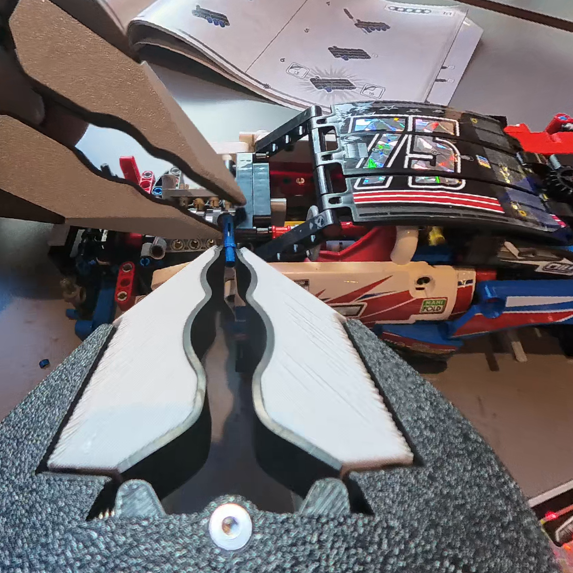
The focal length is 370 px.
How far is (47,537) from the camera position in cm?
4.9

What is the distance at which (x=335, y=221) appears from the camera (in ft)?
0.477

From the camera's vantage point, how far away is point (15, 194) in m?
0.121

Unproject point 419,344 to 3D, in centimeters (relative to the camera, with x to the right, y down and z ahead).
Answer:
(5.6, 2.5, 17.2)

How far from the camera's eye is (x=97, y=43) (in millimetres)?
120

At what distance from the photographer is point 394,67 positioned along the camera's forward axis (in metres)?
0.327

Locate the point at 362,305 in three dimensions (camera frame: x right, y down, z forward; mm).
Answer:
(30, 8, 160)

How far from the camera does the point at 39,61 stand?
0.115m

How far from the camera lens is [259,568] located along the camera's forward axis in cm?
4.7

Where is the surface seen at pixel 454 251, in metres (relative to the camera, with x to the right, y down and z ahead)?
(0.065, -0.014, 0.161)

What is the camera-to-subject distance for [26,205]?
12.3 centimetres

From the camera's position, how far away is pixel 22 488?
0.054 metres
